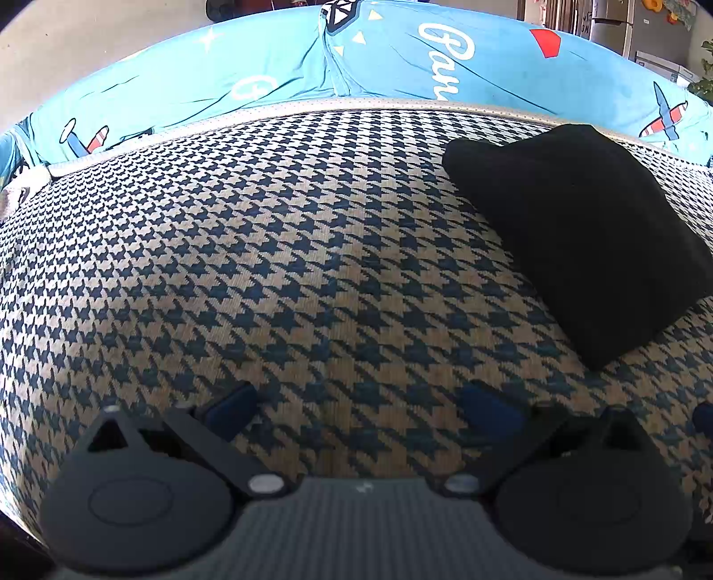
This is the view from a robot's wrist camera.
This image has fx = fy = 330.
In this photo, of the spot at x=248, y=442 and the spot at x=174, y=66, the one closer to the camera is the spot at x=248, y=442.
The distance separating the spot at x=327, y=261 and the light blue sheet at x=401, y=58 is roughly 37.8 cm.
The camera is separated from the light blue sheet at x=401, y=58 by 37.9 cm.
